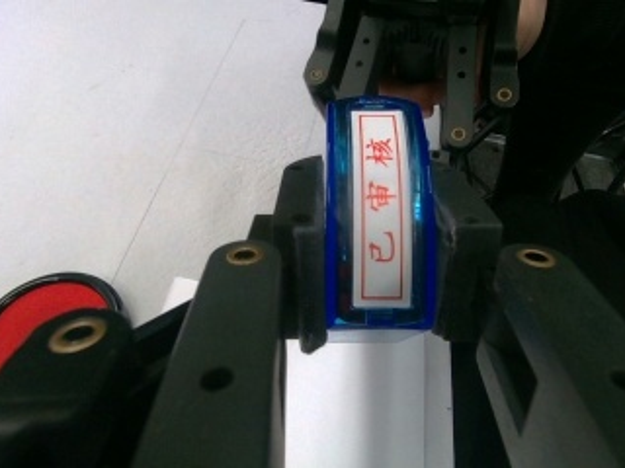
the camera and point (x=436, y=324) more than 43 millimetres apart?
Answer: yes
Depth ordering question: point (x=102, y=180) in front of the blue stamp seen at (x=377, y=221) relative to the camera?
Answer: no
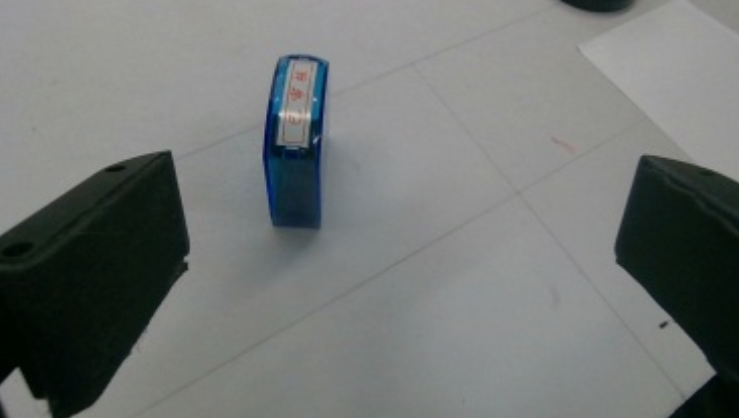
the camera and the stamp seen at (x=295, y=142) more than 290 millimetres apart?
Answer: no
Depth ordering question: point (x=289, y=350) in front of point (x=33, y=81) relative to the camera?
Answer: yes
